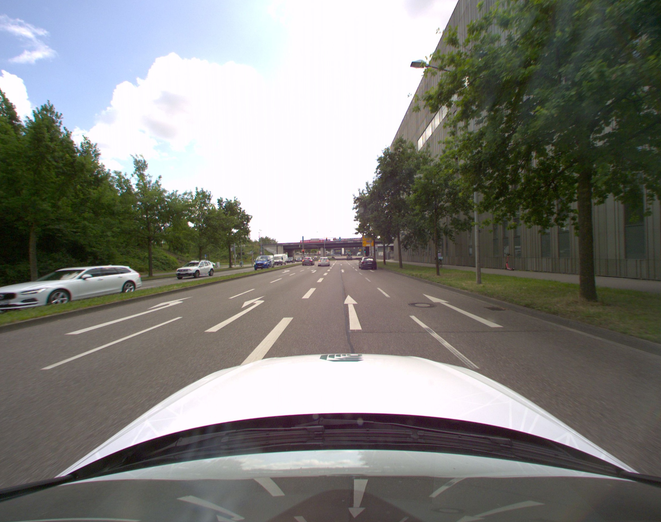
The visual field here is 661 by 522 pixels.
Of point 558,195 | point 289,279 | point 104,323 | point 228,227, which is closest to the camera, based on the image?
point 104,323

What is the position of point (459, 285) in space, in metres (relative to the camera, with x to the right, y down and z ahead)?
(5.49, 1.02, 10.82)

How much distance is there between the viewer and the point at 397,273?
70.4ft

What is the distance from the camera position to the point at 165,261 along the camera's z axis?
40432 mm

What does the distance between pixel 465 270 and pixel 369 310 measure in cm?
1475

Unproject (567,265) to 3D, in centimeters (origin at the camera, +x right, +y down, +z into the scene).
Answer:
(1362, 24, 1447)

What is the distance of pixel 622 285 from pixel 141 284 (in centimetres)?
2085

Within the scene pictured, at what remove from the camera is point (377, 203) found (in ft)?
85.2

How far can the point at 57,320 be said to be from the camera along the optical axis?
677 centimetres

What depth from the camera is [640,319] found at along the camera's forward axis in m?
4.86

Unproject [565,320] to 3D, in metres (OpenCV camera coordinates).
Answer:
(4.99, 1.25, 5.36)

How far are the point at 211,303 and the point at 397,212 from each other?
24244 millimetres

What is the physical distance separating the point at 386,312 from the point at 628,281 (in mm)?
11526

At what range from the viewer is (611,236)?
1196 cm

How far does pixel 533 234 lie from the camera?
16.9 metres

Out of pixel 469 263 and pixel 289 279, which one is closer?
pixel 289 279

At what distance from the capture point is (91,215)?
23323mm

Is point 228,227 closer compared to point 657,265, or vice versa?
point 657,265

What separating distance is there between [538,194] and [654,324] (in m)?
5.97

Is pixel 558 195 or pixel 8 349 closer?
pixel 8 349

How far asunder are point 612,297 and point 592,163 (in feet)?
13.7

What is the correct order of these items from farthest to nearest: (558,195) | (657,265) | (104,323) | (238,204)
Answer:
1. (238,204)
2. (657,265)
3. (558,195)
4. (104,323)

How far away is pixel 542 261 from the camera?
1620 centimetres
